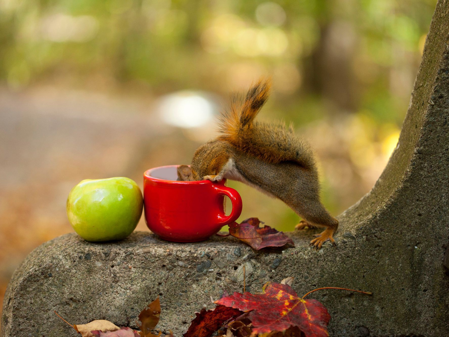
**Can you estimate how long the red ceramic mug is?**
around 95 millimeters

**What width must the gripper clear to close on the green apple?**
around 74 millimeters

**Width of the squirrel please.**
around 77 millimeters

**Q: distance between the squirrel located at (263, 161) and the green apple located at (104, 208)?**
around 176 millimeters

